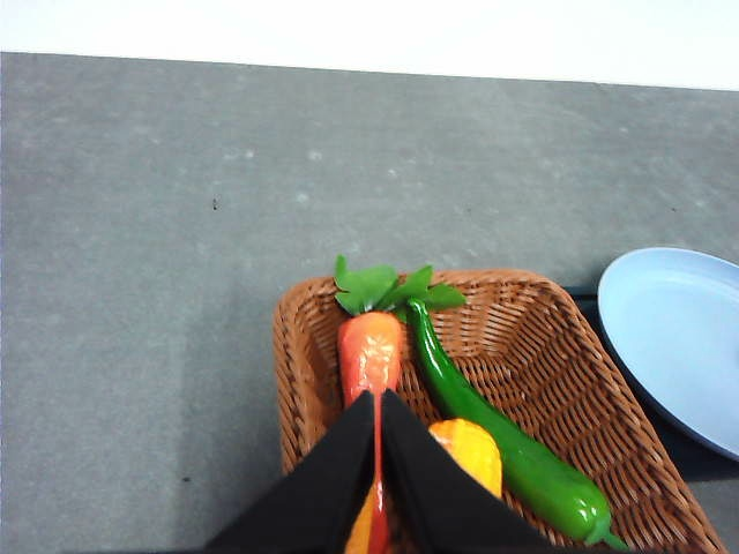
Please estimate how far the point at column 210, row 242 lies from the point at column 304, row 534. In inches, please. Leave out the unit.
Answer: 15.7
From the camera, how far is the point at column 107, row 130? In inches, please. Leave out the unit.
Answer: 20.9
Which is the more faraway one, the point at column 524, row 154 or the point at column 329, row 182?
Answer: point at column 524, row 154
